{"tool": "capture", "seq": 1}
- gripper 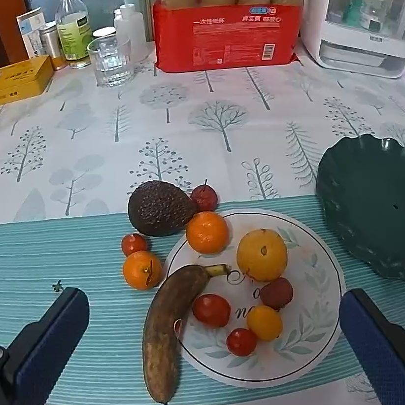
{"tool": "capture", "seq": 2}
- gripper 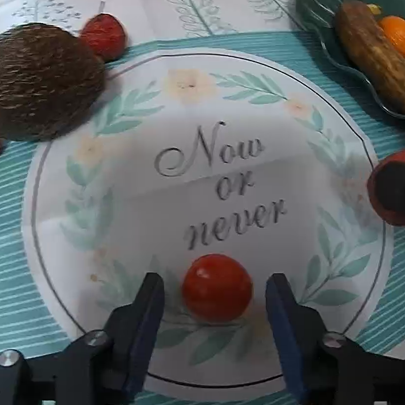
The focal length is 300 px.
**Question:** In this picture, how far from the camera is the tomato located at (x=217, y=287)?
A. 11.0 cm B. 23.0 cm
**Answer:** A

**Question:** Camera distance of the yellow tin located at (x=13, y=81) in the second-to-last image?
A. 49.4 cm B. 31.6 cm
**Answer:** A

